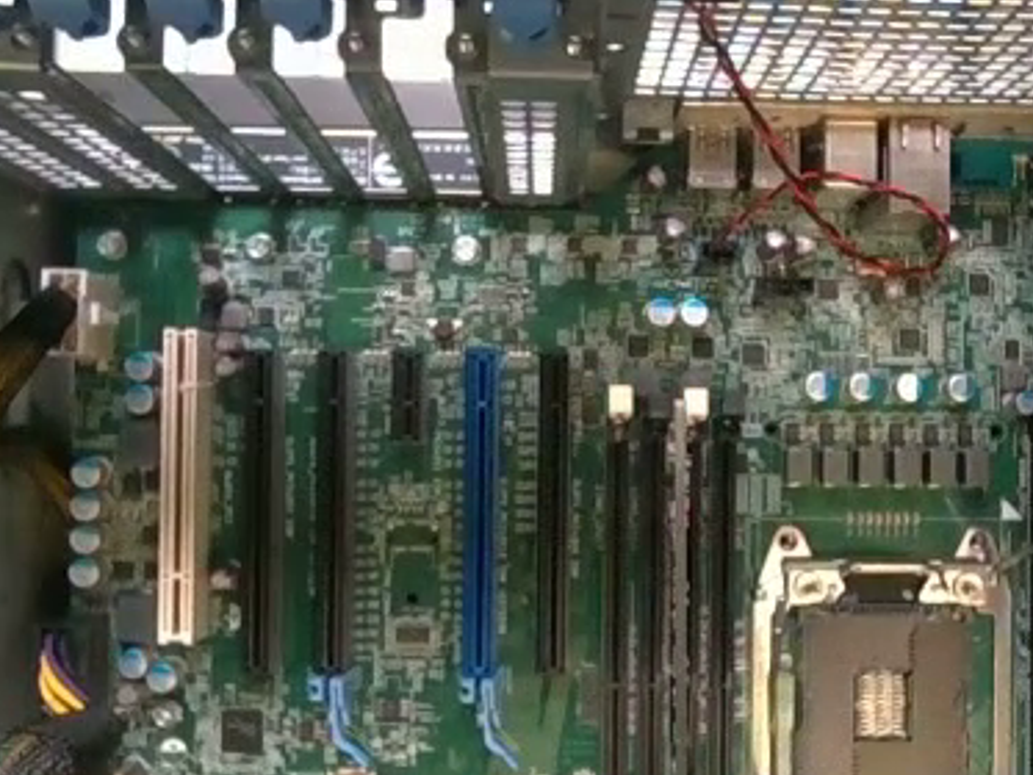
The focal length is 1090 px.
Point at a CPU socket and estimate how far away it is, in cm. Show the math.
Location: (873, 704)
Opposite edges: (749, 718), (1012, 718)
Span in pixels = 1012 - 749 = 263 px
True span ≈ 7.8 cm
Distance from the camera = focal length * true span / span in pixels = 1090 * 7.8 / 263 = 32.3 cm
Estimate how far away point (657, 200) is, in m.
0.316
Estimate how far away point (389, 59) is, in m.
0.208
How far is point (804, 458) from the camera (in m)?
0.312
